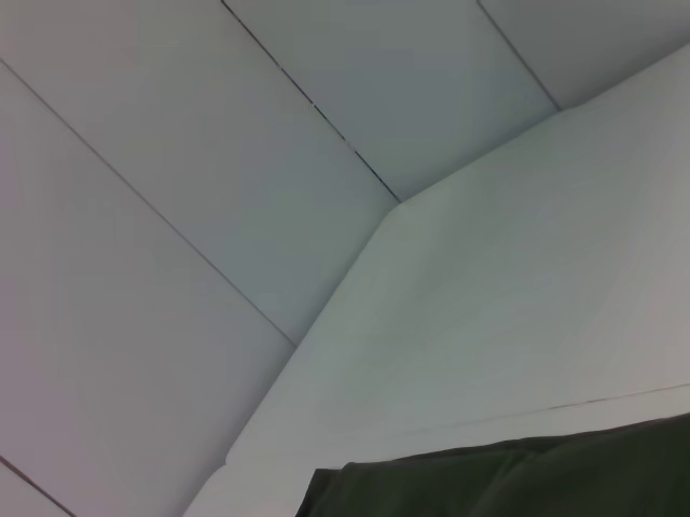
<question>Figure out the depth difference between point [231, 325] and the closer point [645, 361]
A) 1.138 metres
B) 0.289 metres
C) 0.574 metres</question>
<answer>C</answer>
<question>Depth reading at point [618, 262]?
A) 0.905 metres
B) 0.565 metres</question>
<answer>B</answer>
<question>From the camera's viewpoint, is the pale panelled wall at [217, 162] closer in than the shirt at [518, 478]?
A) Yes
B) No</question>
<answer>B</answer>
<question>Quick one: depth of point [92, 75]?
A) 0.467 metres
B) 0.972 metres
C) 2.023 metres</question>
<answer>B</answer>
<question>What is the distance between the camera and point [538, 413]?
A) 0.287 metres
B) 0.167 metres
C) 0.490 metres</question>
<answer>C</answer>
